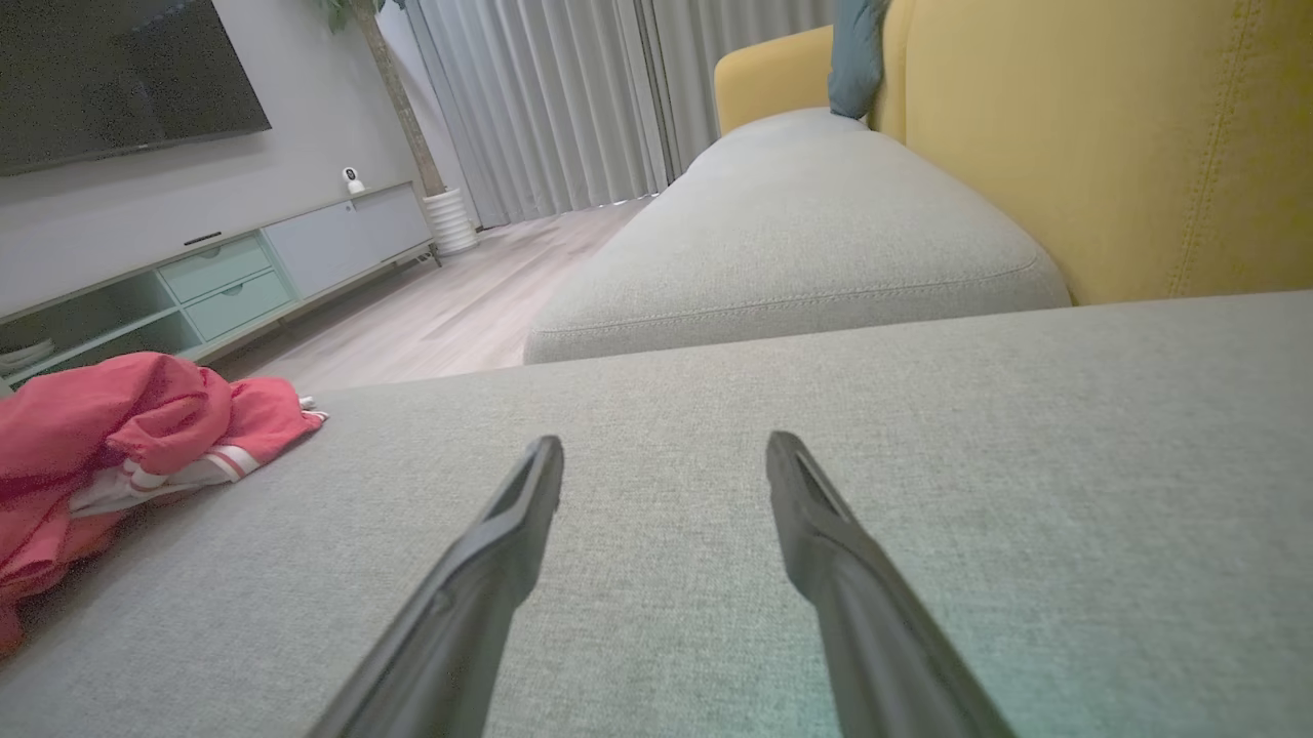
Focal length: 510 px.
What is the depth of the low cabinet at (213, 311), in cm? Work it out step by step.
Real span ≈ 37.2 cm
Opposite edges: (191, 250), (228, 349)
Apparent span = √((228 − 191)² + (349 − 250)²) = 106 px
Depth = focal length × real span / apparent span = 510 × 37.2 / 106 = 179.0 cm
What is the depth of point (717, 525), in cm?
17.3
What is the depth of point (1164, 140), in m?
0.333
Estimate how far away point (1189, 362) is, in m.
0.197
